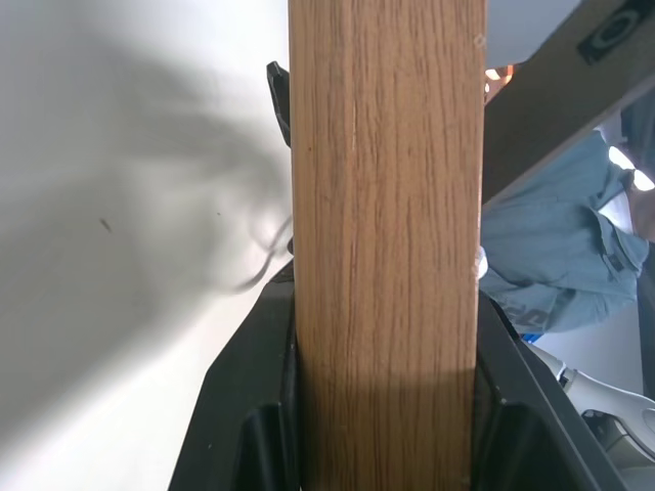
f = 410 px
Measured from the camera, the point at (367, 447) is 0.06 m away.
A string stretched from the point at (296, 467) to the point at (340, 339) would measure 0.02 m.
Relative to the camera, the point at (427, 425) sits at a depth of 0.06 m.
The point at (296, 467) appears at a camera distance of 0.06 m.
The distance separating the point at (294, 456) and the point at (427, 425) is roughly 0.02 m.
